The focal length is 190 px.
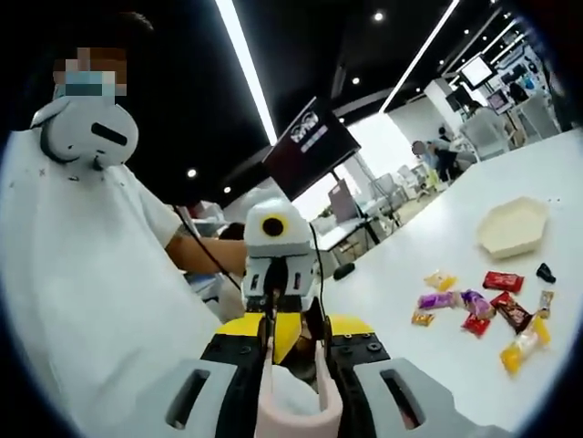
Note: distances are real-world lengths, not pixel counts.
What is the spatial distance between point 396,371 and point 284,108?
325.6 centimetres

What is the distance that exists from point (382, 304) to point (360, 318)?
0.07 m

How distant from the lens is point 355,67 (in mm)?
2297

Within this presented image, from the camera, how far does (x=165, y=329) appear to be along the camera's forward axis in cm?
17.0

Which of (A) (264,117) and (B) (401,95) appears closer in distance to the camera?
(A) (264,117)

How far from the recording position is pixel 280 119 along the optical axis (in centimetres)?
287.0

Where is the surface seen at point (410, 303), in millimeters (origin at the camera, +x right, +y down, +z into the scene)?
(283, 190, 385)

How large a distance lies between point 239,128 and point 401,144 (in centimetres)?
443.2

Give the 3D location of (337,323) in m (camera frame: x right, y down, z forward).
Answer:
(0.023, 0.052, 0.092)

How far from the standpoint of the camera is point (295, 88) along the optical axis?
2362mm

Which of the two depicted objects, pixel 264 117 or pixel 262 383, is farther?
pixel 264 117

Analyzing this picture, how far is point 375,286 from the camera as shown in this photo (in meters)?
0.65

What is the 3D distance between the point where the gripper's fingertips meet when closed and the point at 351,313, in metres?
0.52

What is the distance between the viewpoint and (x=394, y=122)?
14.502 ft

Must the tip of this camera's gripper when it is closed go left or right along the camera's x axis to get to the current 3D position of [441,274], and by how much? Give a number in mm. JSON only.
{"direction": "right", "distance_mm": 372}

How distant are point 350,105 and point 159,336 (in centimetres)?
426.7

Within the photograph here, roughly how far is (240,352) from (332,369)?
0.127 ft

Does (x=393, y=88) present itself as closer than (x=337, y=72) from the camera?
No

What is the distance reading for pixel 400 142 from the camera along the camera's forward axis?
14.870 ft

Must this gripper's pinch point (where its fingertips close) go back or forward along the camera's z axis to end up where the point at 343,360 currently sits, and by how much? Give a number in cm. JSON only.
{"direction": "back", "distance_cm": 6.7}

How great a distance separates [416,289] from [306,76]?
2948 mm

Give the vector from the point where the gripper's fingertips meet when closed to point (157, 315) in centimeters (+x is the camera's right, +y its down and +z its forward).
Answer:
(-18.0, 5.4, 4.5)

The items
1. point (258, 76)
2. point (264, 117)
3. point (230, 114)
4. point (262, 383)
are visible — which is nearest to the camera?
point (262, 383)

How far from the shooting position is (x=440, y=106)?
358.1 centimetres

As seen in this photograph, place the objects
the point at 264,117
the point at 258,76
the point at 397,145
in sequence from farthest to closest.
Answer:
the point at 397,145 → the point at 264,117 → the point at 258,76

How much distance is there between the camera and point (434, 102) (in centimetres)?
368.4

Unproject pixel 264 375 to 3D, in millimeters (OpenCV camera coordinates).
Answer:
(-14, 67, 67)
